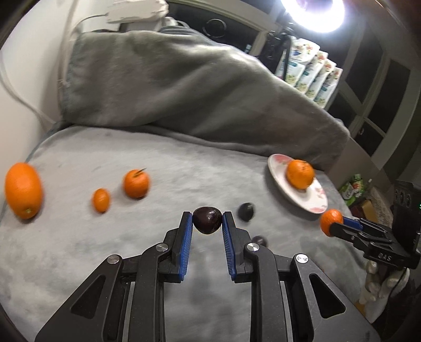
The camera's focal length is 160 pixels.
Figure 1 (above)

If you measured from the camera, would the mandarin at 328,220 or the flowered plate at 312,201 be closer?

The mandarin

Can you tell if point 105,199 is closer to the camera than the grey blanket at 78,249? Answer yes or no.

No

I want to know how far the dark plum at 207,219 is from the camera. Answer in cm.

Around 11.5 cm

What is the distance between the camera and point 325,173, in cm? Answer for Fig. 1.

Around 52.8 cm

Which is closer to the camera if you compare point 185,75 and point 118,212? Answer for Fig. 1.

Point 118,212

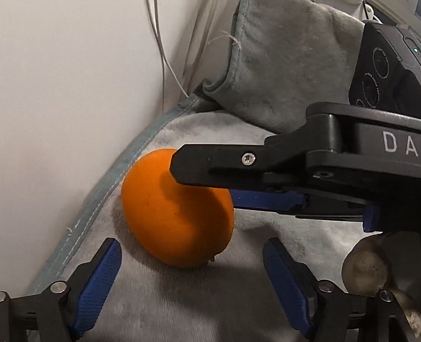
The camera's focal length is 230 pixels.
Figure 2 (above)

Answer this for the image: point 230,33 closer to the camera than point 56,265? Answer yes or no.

No

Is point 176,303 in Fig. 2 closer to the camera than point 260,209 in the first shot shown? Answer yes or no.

Yes

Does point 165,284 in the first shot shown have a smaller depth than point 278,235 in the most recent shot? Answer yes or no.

Yes

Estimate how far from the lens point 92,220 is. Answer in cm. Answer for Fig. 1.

Around 15.0 cm

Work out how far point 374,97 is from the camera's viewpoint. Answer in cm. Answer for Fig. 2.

Around 9.3 cm

